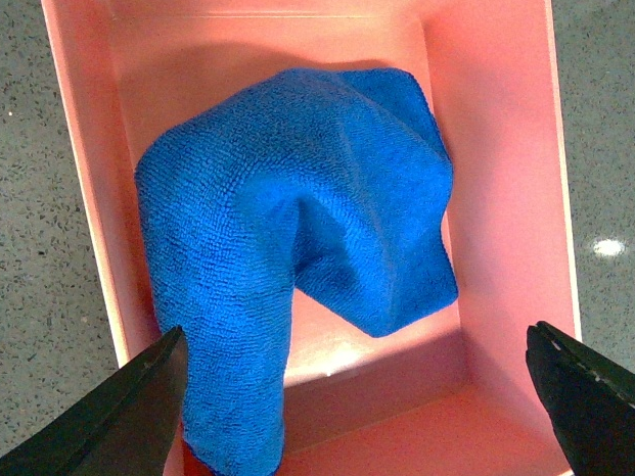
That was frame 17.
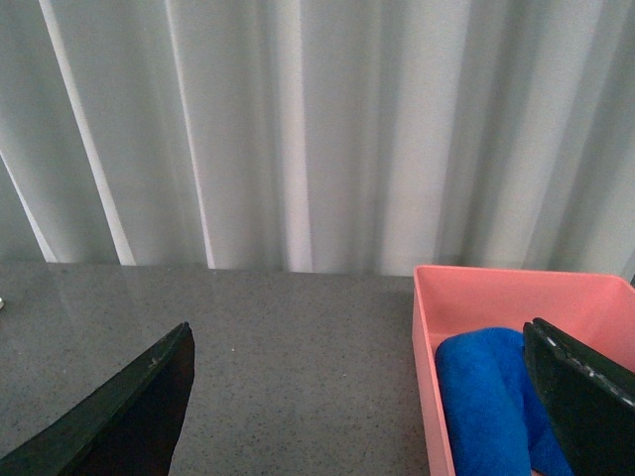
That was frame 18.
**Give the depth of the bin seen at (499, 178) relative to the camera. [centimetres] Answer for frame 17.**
About 25.2 cm.

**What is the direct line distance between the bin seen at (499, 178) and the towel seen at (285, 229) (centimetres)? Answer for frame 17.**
Best guess: 14.3 cm.

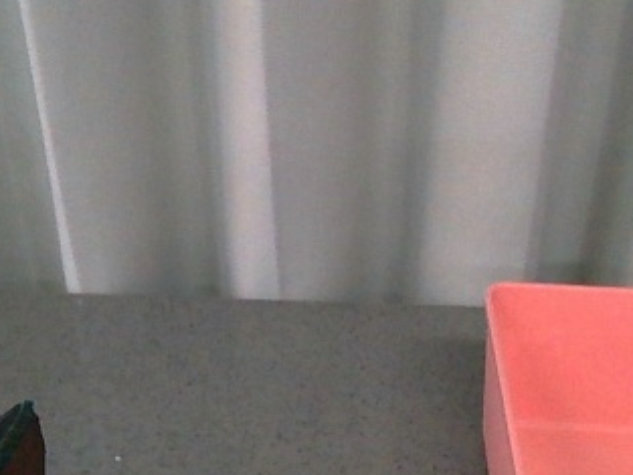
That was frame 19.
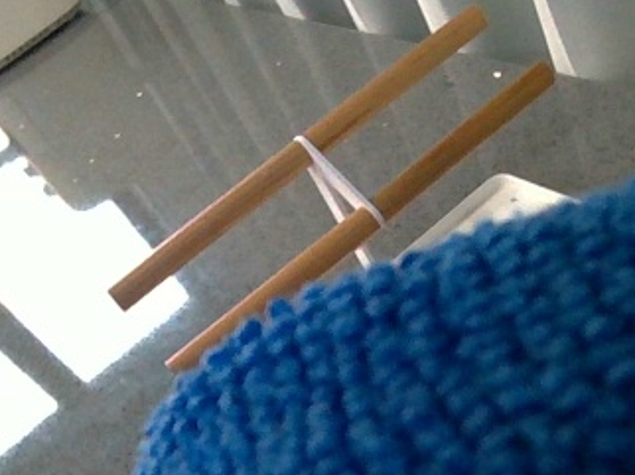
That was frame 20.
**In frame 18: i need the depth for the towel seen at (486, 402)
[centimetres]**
Depth: 33.2 cm.

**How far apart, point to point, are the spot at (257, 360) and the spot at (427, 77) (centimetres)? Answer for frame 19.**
They're about 23.7 cm apart.

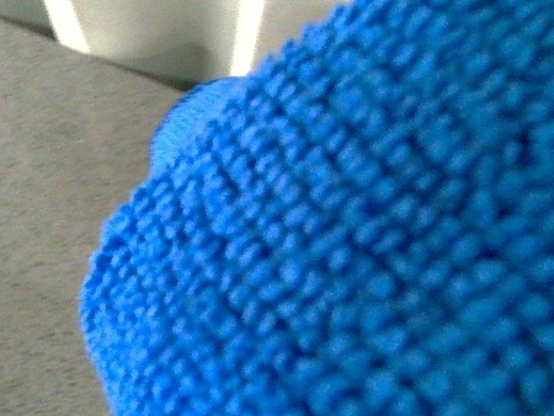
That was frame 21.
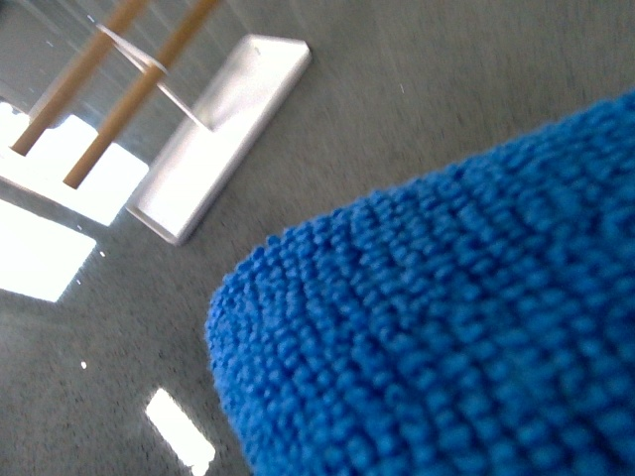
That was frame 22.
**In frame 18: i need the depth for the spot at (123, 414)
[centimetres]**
Depth: 7.0 cm.

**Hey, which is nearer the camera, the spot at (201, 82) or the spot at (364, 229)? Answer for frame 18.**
The spot at (201, 82).

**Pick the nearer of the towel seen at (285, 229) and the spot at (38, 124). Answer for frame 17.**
The towel seen at (285, 229), I think.

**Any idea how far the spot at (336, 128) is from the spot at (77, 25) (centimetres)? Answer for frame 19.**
Looks like 19.6 cm.

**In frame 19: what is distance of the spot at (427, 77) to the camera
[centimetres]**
57.3 cm or so.

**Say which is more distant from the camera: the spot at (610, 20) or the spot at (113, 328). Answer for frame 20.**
Probably the spot at (113, 328).

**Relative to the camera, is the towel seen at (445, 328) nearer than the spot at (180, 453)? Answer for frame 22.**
yes

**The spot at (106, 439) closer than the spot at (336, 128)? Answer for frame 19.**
yes

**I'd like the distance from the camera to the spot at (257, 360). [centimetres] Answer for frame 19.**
58.4 cm or so.

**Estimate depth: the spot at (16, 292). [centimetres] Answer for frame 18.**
The spot at (16, 292) sits about 61.7 cm away.

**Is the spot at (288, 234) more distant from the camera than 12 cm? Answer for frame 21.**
no

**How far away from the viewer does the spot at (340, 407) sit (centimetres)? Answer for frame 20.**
I'd estimate 6.5 cm.

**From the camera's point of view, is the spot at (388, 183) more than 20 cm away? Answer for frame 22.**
yes

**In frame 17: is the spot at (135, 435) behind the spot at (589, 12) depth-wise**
no

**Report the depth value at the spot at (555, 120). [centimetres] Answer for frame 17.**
That's 21.1 cm.

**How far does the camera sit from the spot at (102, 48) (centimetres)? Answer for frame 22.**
About 31.8 cm.

